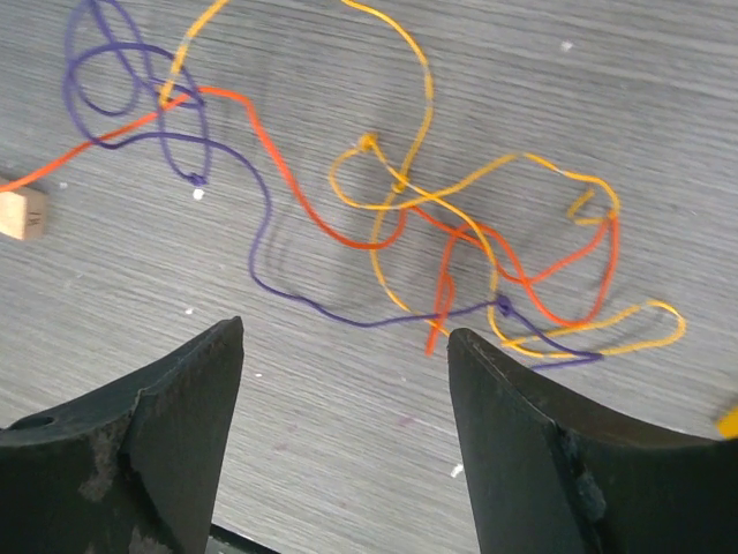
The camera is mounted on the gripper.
Of pixel 28,256 and pixel 266,132, which one is farther from the camera?
Pixel 28,256.
So which is further, pixel 597,257 or pixel 525,484?
Pixel 597,257.
Which sits further from the lens, pixel 590,524 or pixel 444,354?
Pixel 444,354.
Tell me the distance between the camera and pixel 659,331. Measure in inches.
8.3 inches.
